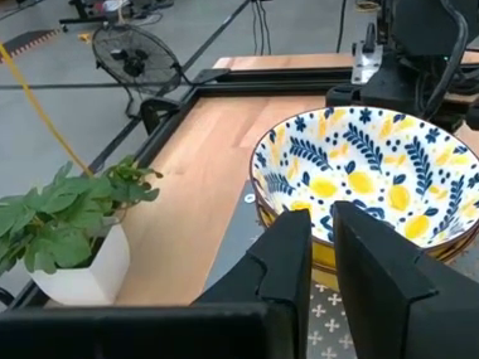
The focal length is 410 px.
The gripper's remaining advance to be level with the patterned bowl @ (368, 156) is 12.8 centimetres.
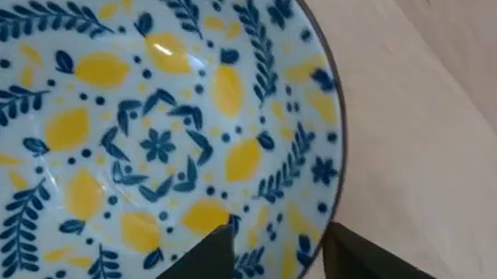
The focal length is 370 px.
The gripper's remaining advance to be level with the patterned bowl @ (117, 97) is 4.3 centimetres.
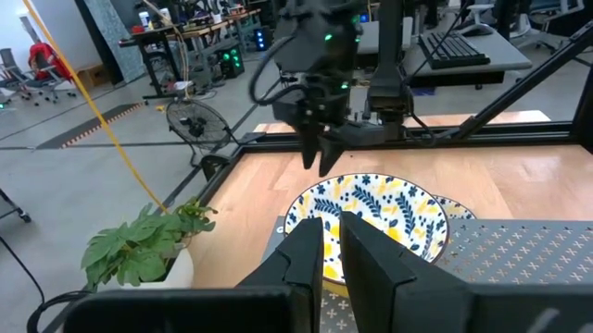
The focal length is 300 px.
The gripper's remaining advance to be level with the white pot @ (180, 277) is 22.6 centimetres.
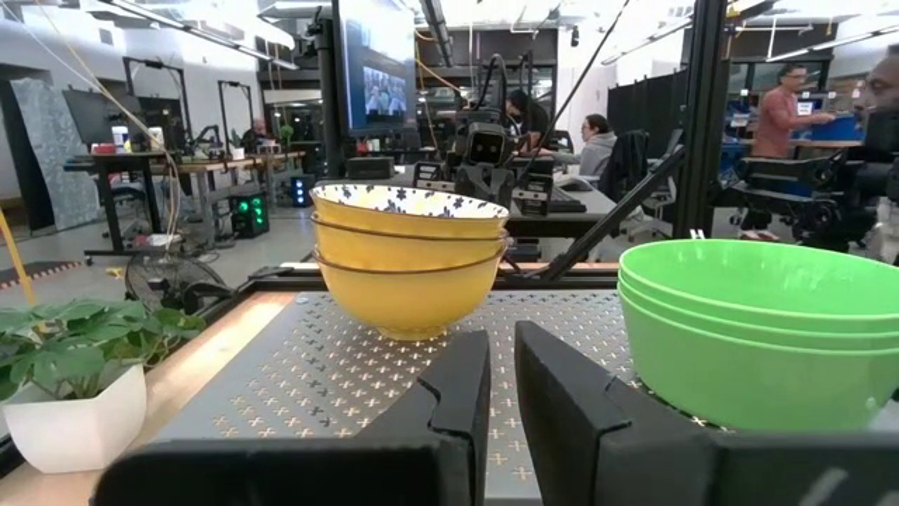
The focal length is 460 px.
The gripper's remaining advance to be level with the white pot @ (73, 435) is 18.0 centimetres.
